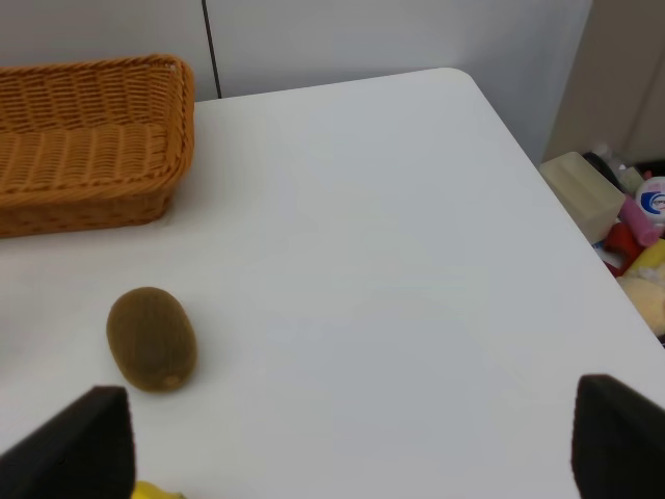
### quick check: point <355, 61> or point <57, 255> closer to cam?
point <57, 255>

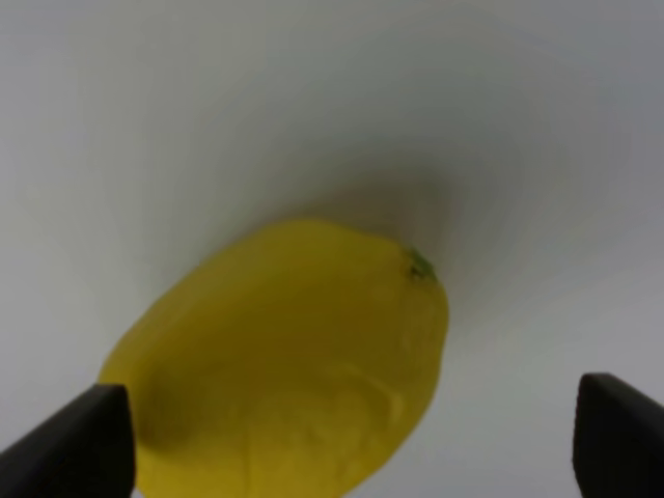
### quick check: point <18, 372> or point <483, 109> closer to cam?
point <483, 109>

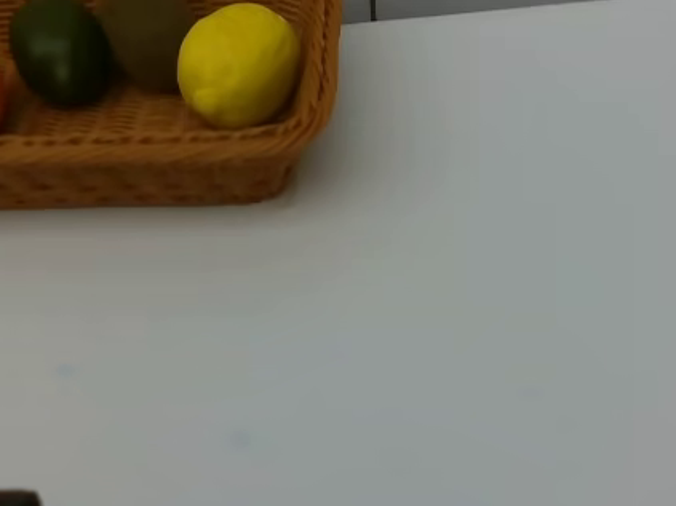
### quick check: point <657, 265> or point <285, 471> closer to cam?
point <285, 471>

